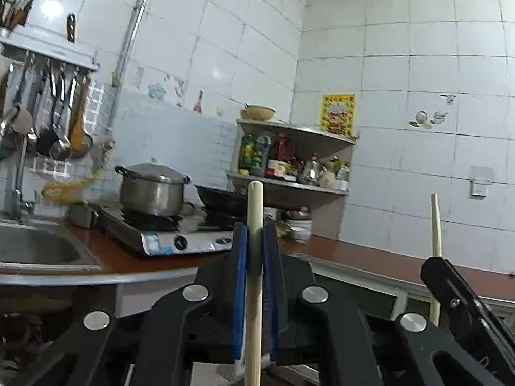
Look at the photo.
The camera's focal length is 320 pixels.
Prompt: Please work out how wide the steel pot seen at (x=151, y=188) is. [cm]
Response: I'd say 24.0 centimeters.

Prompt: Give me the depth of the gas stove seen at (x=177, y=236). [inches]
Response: Close to 39.2 inches.

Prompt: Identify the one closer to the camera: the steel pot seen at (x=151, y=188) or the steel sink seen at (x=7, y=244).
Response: Closer: the steel sink

